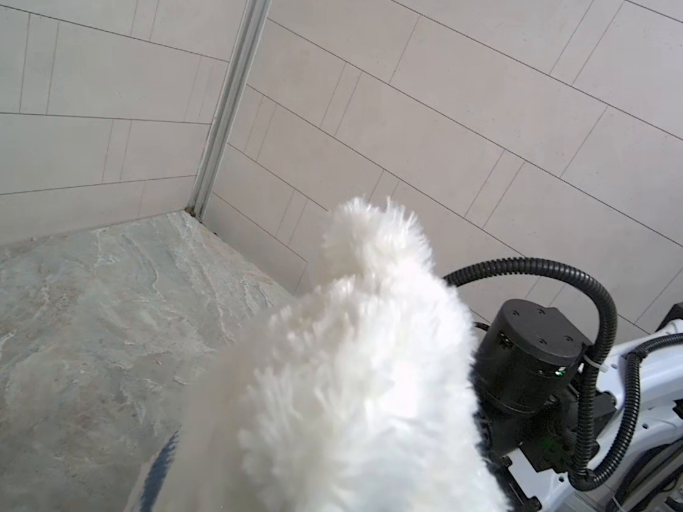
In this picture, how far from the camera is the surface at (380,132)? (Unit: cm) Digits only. 79.3
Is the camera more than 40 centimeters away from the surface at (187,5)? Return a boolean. true
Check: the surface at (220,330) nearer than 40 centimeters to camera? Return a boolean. false
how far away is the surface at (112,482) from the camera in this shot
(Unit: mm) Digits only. 438
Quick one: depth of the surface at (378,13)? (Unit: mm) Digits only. 746
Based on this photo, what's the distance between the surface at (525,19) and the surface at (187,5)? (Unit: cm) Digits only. 56.9
